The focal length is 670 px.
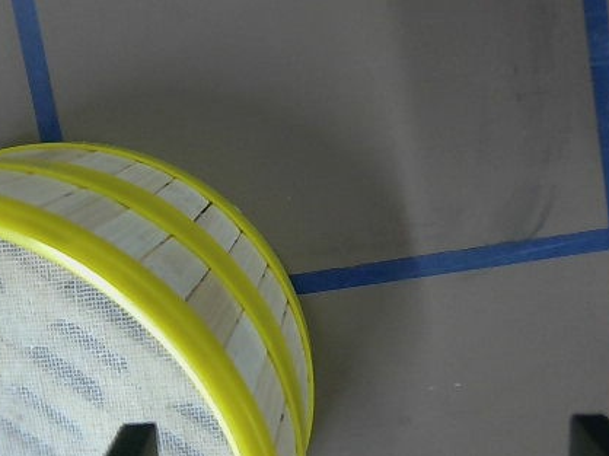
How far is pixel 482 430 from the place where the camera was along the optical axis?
1.033 ft

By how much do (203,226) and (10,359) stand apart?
0.077 m

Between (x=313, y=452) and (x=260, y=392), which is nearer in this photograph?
(x=260, y=392)

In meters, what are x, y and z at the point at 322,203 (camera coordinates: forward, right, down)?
(0.297, 0.008, -0.011)

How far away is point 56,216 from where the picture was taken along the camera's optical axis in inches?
7.39

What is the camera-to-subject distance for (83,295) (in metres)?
0.219

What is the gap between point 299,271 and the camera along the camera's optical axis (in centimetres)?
30.4

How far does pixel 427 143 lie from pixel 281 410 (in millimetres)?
129

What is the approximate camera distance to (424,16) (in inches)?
10.90

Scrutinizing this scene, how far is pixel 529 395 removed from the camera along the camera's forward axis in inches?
12.19

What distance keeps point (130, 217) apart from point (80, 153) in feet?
0.241

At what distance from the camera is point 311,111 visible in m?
0.288

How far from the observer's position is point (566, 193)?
0.289 meters

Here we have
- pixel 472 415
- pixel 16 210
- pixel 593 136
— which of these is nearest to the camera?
pixel 16 210

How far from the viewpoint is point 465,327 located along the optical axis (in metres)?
0.305

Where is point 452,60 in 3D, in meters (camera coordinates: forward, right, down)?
(0.280, 0.063, -0.071)

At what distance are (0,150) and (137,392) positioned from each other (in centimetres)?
12.8

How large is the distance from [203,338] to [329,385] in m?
0.141

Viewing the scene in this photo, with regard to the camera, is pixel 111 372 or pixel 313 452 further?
pixel 313 452

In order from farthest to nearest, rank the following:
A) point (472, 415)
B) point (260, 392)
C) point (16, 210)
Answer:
point (472, 415) > point (260, 392) > point (16, 210)

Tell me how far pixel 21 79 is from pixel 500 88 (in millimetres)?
208

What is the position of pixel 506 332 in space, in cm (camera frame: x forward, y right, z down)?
(30.4, 9.0, 4.7)

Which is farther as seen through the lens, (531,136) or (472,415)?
(472,415)
